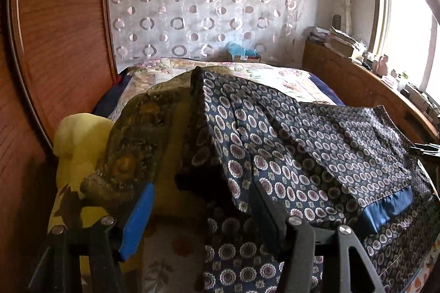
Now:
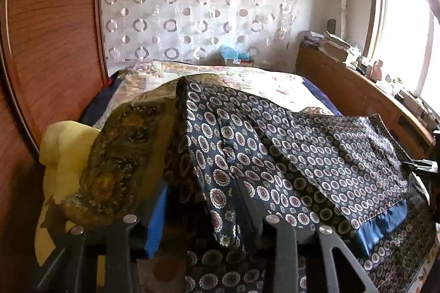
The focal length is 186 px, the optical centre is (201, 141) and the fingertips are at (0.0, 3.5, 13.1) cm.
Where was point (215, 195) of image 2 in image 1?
[233, 166]
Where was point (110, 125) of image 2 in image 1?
[126, 113]
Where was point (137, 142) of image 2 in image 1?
[156, 126]
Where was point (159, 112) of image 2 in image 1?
[175, 100]
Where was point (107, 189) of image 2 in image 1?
[128, 168]
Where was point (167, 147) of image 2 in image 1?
[187, 125]
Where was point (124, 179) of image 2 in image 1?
[145, 158]
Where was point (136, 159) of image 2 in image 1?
[155, 141]
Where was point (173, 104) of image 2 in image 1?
[188, 92]
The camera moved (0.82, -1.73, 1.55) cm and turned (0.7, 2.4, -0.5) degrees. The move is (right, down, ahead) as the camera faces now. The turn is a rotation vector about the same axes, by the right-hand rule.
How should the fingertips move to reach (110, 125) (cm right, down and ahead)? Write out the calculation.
Same point in image 1: (126, 113)
Lens distortion: too large to triangulate
Estimated depth: about 23.5 cm
Right of the camera: about -12.7 cm
Down from the camera: about -2.3 cm
Offset = (right, down, depth) - fingertips = (-12.7, -2.3, 23.5) - (0.0, 3.5, 13.1) = (-12.7, -5.8, 10.4) cm
Between the fingers? no
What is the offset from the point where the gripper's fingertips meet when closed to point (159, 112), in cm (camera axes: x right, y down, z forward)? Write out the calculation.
Same point in image 1: (175, 100)
Lens distortion: too large to triangulate
Estimated depth: about 23.7 cm
Right of the camera = (x - centre x) * depth / focal length = (159 - 201) * 23.7 / 186 = -5.4 cm
Down from the camera = (y - centre y) * depth / focal length = (112 - 141) * 23.7 / 186 = -3.7 cm
Offset = (right, down, depth) - fingertips = (-5.4, -3.7, 23.7) - (0.0, 3.5, 13.1) = (-5.4, -7.2, 10.6) cm
Between the fingers? no
